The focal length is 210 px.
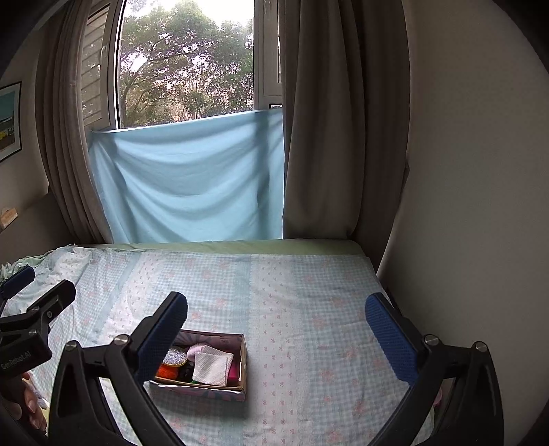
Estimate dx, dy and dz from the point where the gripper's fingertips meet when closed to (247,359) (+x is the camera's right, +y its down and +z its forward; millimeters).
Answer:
(-84, 341, 431)

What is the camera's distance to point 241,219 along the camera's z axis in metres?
1.239

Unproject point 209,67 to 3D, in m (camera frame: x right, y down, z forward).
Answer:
(-0.333, -0.856, 0.784)

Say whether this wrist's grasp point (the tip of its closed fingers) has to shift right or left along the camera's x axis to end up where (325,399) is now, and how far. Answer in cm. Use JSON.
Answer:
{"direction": "right", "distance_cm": 13.7}

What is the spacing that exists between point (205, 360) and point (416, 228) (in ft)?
3.028

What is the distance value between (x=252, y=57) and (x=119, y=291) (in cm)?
128.9

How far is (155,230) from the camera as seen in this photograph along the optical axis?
4.073 feet

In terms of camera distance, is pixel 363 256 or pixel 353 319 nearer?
pixel 353 319

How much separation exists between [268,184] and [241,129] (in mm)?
338

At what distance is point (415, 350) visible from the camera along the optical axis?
63 mm

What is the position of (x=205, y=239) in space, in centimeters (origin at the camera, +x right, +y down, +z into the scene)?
(-44.0, 2.6, 129.2)

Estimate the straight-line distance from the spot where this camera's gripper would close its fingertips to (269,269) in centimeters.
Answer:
75.2

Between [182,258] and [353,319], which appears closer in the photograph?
[353,319]

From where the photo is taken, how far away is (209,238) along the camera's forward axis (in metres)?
1.290

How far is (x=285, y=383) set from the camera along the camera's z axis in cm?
49.2

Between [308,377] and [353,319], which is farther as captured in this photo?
[353,319]

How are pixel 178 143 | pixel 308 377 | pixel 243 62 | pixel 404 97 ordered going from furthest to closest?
pixel 178 143
pixel 243 62
pixel 404 97
pixel 308 377

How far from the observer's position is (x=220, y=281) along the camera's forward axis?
82.2cm

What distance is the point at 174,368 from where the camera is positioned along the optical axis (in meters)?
0.459

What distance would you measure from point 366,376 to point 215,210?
3.589 feet

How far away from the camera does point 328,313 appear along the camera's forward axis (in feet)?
2.258

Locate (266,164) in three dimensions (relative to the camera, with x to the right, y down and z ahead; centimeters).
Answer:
(-4.4, -36.9, 106.3)

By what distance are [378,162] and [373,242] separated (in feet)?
1.370

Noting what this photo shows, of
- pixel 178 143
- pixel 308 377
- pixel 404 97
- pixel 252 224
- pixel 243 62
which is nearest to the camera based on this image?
pixel 308 377

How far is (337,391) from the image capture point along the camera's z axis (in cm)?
45.2

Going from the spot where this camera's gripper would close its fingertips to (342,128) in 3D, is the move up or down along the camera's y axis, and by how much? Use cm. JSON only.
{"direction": "up", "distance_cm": 45.6}

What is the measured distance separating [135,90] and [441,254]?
168.2cm
